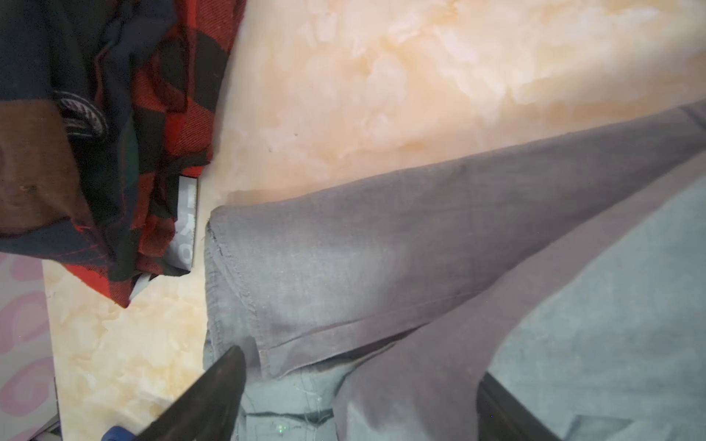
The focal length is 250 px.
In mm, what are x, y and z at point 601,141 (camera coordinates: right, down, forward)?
(141, -40, 134)

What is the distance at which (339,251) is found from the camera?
167 mm

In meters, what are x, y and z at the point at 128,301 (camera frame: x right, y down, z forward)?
(-0.161, 0.057, 0.185)

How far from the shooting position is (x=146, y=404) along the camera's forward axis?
0.235 meters

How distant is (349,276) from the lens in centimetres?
16.7

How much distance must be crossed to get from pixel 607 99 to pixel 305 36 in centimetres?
17.9

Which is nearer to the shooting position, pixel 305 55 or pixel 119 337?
pixel 305 55

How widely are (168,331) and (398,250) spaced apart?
0.698 ft

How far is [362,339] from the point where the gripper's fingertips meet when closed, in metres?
0.070

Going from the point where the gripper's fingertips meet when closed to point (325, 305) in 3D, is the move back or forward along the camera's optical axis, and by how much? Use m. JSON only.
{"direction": "forward", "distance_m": 0.074}

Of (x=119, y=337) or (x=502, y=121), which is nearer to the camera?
(x=502, y=121)

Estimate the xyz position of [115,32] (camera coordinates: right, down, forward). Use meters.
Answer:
(-0.125, -0.097, 0.135)

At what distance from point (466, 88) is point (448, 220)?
0.245 ft

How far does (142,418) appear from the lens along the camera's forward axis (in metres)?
0.238

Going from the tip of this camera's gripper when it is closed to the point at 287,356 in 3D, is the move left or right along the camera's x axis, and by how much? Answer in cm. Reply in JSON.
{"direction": "left", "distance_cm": 3.5}

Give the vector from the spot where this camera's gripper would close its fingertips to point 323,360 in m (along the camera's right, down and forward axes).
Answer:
(-0.012, 0.033, 0.064)

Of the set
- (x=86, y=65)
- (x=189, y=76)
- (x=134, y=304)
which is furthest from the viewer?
(x=134, y=304)

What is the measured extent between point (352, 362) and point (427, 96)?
6.39 inches

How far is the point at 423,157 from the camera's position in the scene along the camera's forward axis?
157mm

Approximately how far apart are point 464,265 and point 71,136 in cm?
22.5

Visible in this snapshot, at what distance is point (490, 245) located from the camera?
0.154m

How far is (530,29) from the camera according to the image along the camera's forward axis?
0.137 metres

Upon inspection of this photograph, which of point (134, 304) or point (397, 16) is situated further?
point (134, 304)

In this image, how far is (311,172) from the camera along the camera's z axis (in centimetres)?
17.5

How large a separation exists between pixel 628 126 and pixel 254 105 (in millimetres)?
223

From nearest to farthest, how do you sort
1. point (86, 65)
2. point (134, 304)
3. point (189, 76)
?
point (86, 65) < point (189, 76) < point (134, 304)

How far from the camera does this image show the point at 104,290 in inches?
6.97
